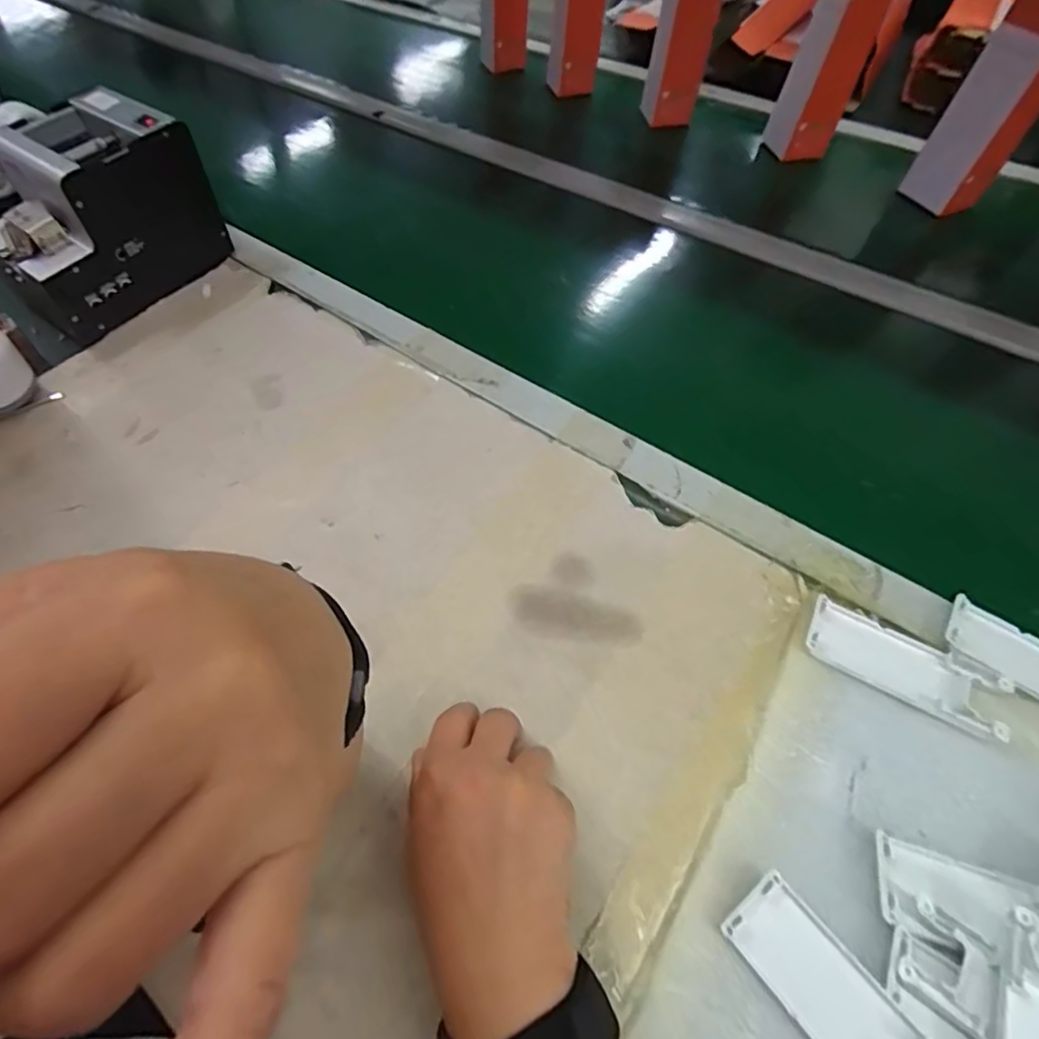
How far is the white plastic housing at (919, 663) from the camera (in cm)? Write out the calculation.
Edge pixels: (807, 633), (1008, 729)
True span ~ 13.7 cm
Span in pixels = sqrt((1008 - 807)**2 + (729 - 633)**2) = 223 px
Focal length ~ 600 px
Distance = focal length * true span / span in pixels = 600 * 13.7 / 223 = 36.9 cm
